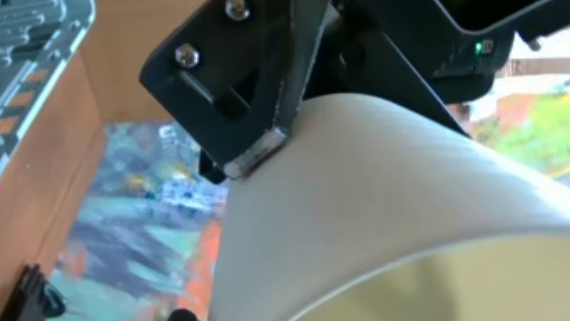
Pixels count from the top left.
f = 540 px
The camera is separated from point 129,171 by 43 inches.
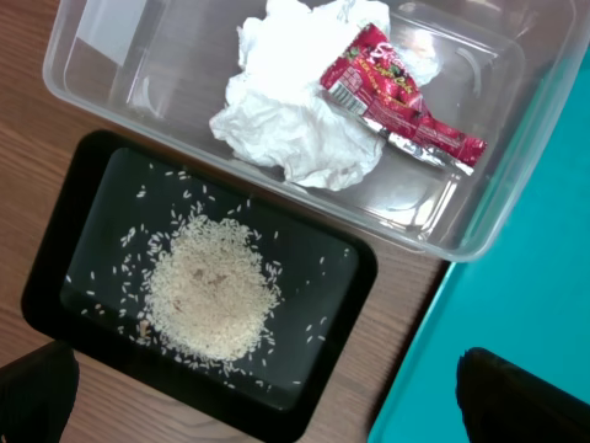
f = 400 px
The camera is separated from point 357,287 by 14 inches.
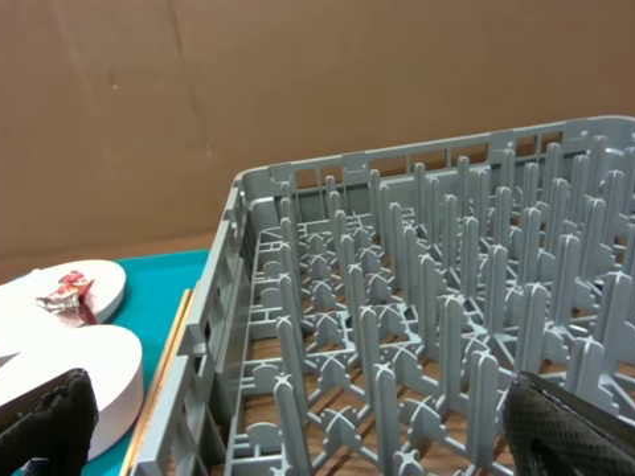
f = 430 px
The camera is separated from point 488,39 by 21 inches.
